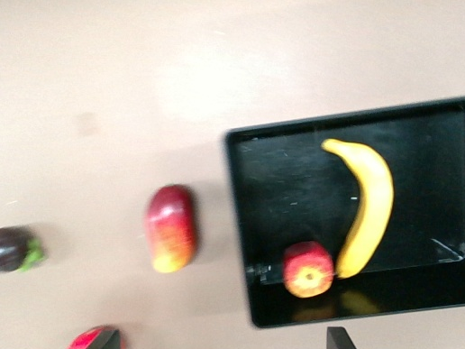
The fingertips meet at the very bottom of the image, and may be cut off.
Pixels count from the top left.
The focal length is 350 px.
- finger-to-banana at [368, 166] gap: 339 mm.
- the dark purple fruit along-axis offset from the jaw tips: 300 mm.
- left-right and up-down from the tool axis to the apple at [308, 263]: Right 87 mm, down 38 mm.
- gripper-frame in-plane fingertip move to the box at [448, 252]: Right 297 mm, down 36 mm.
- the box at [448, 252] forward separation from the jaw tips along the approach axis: 332 mm.
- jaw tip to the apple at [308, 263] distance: 295 mm.
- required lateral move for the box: Right.
